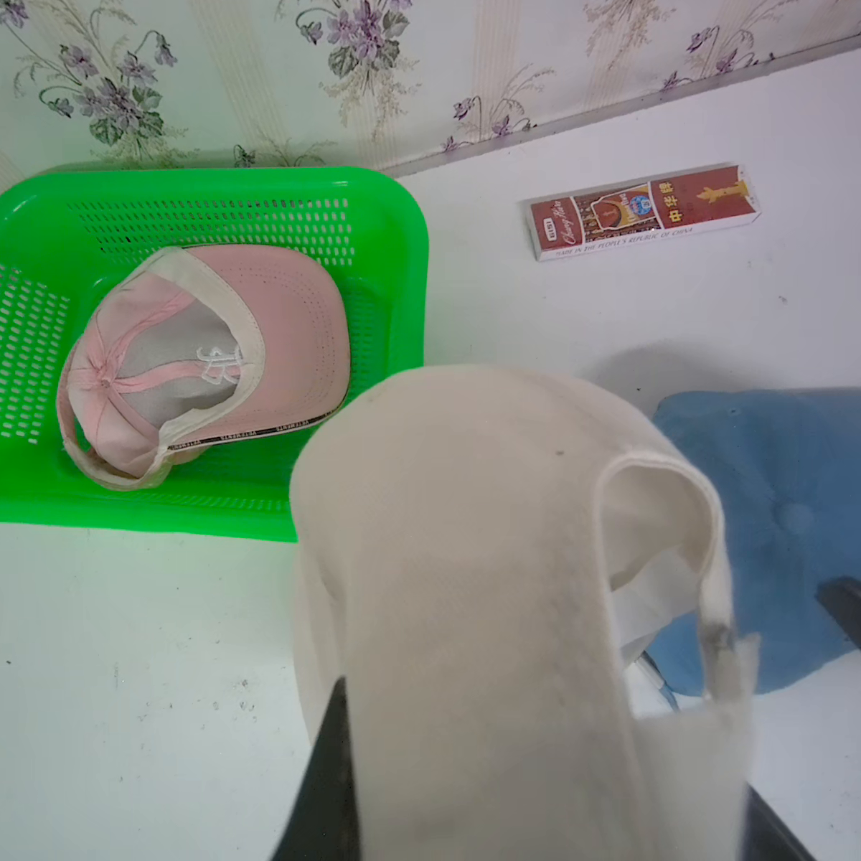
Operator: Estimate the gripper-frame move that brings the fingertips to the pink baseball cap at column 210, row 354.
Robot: 14.8cm to the left; 5.4cm down; 34.9cm forward
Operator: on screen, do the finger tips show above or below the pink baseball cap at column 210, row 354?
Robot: below
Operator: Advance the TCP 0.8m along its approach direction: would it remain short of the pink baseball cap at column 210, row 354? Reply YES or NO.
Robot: NO
